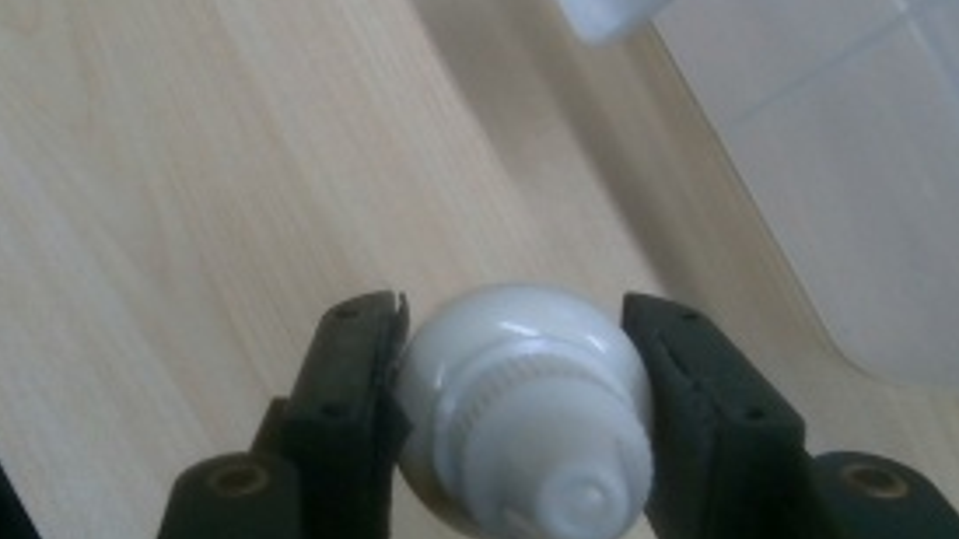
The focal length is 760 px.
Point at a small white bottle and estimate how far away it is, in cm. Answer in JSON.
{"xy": [523, 379], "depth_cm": 7.8}
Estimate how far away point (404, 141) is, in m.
0.208
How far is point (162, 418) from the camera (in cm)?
20.4
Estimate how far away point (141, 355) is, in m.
0.204
